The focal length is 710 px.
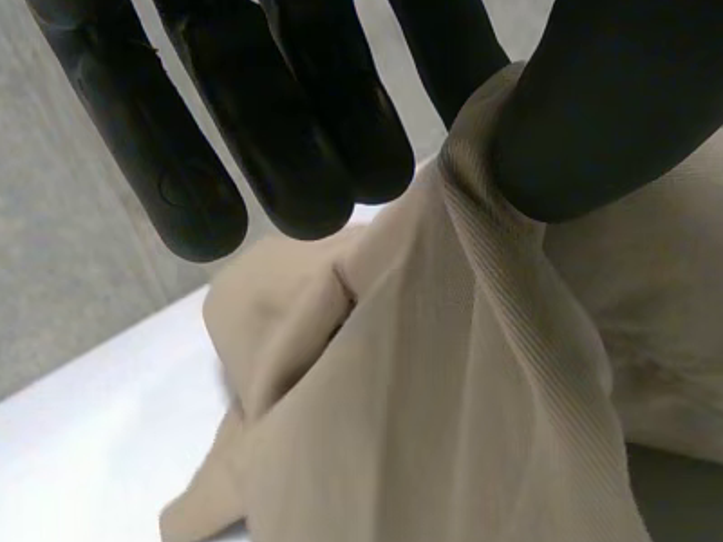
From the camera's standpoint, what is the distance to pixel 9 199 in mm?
671

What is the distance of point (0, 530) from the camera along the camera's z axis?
0.458 meters

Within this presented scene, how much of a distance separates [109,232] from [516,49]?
0.572m

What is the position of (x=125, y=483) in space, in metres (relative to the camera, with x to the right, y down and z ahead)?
(-0.147, 0.133, 0.453)

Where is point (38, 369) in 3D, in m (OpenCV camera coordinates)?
(-0.312, 0.095, 0.701)

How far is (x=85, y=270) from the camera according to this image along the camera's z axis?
2.337 ft

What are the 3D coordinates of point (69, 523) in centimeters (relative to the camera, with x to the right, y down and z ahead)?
(-17.4, 15.1, 43.4)

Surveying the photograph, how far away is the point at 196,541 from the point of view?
0.367 meters

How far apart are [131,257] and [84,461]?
274mm

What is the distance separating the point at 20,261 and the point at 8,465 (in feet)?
0.698

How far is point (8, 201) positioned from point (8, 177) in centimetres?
2.2

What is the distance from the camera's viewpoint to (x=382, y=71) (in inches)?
33.24

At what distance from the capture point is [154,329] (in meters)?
0.704

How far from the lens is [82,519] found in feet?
1.421

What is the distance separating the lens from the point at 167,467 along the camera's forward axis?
1.483 feet

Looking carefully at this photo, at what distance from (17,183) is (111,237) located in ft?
0.324

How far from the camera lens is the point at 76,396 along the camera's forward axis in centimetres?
62.3

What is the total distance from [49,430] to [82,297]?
173 mm
